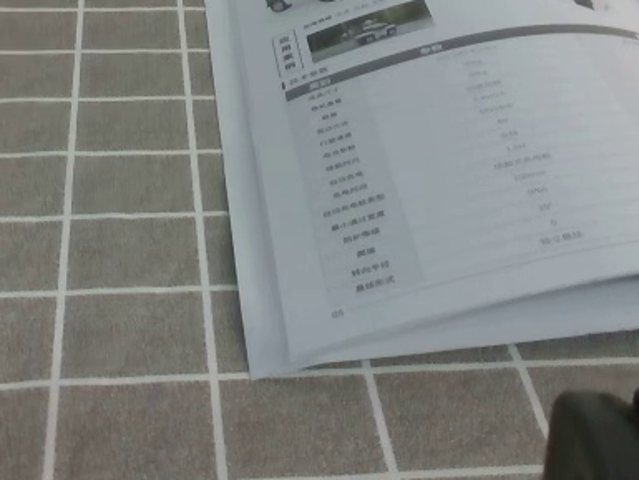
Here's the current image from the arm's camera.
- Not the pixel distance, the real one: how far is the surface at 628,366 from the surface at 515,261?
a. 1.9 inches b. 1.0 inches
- a. 1.9 inches
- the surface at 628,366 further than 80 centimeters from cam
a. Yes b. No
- b. No
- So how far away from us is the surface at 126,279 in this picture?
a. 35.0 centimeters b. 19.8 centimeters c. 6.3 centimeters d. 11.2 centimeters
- a. 35.0 centimeters
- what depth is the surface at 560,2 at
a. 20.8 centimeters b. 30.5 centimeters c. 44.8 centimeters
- c. 44.8 centimeters
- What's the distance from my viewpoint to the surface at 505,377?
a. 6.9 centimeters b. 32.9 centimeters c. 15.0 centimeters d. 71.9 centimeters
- b. 32.9 centimeters
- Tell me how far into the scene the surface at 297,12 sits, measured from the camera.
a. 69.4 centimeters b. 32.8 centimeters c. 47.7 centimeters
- c. 47.7 centimeters
